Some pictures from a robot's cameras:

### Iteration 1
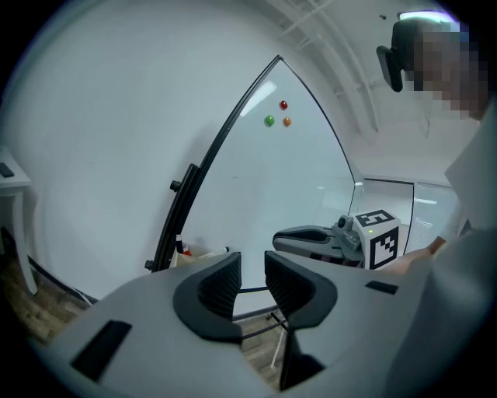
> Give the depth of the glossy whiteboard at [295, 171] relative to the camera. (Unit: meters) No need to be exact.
0.40
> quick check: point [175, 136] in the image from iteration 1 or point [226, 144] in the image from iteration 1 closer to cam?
point [175, 136] in the image from iteration 1

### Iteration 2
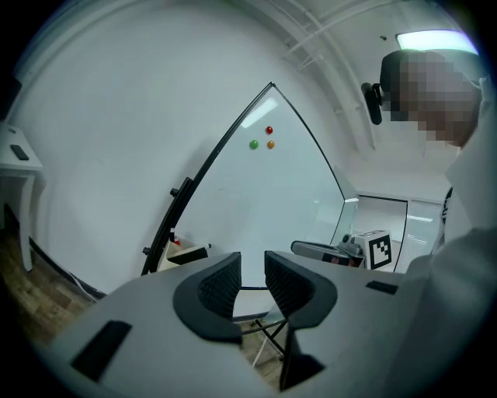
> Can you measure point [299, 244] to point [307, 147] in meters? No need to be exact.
0.58
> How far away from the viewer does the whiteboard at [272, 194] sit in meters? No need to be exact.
0.48
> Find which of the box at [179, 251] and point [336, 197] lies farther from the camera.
point [336, 197]
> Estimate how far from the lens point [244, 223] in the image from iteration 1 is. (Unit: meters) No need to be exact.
0.32
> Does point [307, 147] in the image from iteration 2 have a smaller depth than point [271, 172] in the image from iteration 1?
No.
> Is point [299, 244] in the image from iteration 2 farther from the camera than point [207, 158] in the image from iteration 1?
No.
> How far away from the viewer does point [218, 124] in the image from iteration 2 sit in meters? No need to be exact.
0.34
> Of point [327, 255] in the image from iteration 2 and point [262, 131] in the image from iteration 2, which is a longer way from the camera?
point [262, 131] in the image from iteration 2
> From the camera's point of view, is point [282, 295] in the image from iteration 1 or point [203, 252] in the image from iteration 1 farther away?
point [203, 252] in the image from iteration 1
